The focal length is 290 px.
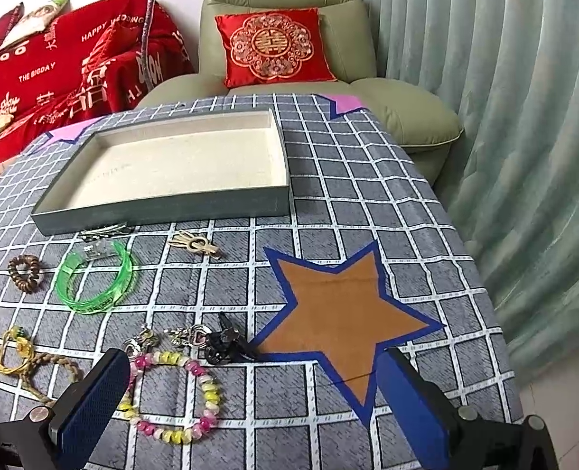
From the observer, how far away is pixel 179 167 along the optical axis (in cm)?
34.2

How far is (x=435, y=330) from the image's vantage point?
20.5 cm

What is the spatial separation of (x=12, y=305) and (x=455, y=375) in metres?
0.409

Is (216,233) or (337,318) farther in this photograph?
(216,233)

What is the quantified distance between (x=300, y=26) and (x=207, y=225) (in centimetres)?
106.0

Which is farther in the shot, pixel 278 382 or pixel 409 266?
pixel 409 266

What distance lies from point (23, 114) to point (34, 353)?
181.2cm

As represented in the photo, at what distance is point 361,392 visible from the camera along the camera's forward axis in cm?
17.0

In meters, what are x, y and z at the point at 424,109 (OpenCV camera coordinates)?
(0.410, -0.380, 0.748)

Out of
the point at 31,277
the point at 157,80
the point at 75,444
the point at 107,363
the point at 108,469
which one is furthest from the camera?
the point at 157,80

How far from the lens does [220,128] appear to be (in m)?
0.417

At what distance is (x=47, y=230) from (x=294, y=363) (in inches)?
11.95

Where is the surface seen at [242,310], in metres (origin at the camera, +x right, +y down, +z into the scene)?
(-0.034, 0.056, 0.210)

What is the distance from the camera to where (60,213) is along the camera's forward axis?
9.35 inches

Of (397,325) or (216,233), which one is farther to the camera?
(216,233)

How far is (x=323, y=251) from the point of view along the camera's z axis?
257 mm

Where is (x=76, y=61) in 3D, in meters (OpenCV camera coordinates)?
(-1.113, -1.028, 1.084)

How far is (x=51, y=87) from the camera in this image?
1.100 m

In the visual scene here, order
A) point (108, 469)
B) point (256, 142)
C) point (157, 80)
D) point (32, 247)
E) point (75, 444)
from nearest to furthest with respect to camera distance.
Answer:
point (75, 444) → point (108, 469) → point (32, 247) → point (256, 142) → point (157, 80)

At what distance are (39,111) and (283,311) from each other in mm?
1473

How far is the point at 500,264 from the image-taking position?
24.59 inches

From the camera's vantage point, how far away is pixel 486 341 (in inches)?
7.61

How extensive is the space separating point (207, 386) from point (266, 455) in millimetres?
58
